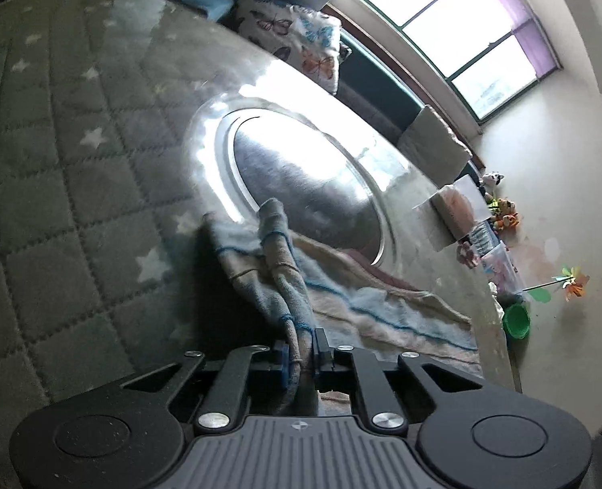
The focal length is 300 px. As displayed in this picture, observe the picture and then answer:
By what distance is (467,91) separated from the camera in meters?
2.417

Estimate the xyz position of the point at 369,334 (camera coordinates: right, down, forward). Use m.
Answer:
(0.059, 0.076, 0.244)

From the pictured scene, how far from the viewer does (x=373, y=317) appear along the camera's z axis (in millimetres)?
261

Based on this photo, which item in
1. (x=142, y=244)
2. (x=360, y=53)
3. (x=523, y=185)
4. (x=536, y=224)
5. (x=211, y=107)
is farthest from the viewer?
(x=523, y=185)

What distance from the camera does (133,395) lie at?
6.0cm

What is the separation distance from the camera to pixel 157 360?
144 millimetres

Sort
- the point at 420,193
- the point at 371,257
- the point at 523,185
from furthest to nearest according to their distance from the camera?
the point at 523,185
the point at 420,193
the point at 371,257

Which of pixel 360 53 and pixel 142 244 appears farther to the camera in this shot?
pixel 360 53

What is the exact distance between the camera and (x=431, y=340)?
0.319m

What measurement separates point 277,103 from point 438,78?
8.673 feet

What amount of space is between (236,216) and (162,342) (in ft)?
0.393

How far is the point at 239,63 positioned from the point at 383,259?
1.203 feet

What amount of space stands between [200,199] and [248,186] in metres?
0.057

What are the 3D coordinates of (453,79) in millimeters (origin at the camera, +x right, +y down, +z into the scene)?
(1485, -1647, 2339)

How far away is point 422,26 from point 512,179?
1.601 meters

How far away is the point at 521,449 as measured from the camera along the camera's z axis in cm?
3.8

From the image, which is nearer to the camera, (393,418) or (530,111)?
(393,418)

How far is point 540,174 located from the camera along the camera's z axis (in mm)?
1908

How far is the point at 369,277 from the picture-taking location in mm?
290

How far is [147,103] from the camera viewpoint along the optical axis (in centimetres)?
23.6

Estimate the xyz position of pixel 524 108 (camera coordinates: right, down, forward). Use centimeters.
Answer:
(228.4, -144.1, 219.0)

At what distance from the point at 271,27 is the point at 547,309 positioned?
2386 millimetres

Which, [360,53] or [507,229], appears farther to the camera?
[507,229]
